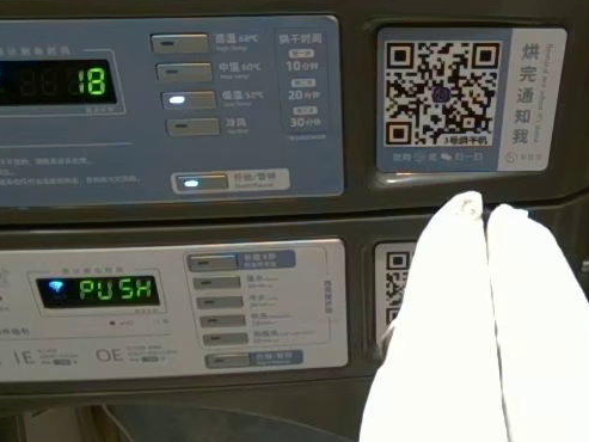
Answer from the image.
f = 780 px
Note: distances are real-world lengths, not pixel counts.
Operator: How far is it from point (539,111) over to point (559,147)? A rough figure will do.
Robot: 27 millimeters
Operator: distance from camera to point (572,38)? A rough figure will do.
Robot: 401 millimeters
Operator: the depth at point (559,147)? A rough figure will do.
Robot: 434 millimeters
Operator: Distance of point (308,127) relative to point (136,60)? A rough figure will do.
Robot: 90 millimeters
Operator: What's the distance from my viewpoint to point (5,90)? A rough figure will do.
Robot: 416 millimeters
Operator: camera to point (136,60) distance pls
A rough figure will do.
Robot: 404 millimeters
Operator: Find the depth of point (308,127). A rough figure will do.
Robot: 422 millimeters
